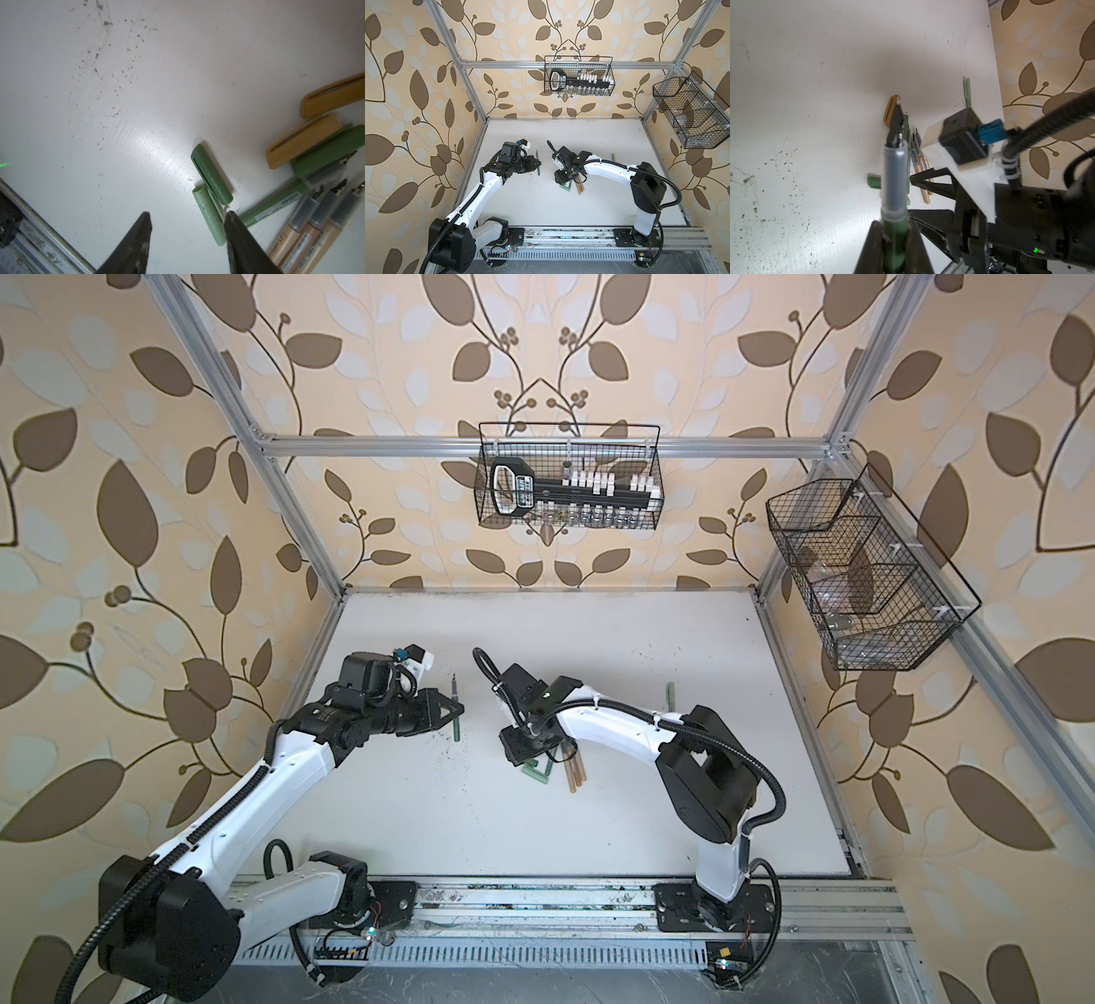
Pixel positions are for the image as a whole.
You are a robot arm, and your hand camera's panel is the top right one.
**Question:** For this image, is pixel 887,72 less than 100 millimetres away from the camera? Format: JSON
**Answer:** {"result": false}

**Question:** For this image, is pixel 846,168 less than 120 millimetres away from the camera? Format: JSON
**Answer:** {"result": false}

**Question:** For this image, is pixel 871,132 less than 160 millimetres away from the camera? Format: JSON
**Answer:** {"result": false}

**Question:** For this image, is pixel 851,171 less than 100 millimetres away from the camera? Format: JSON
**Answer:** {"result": false}

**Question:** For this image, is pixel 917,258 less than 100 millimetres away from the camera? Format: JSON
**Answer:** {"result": true}

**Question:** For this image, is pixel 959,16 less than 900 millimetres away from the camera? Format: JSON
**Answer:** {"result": true}

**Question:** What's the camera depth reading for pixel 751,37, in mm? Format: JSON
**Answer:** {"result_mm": 176}

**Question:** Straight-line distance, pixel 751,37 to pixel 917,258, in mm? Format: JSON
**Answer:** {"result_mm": 261}

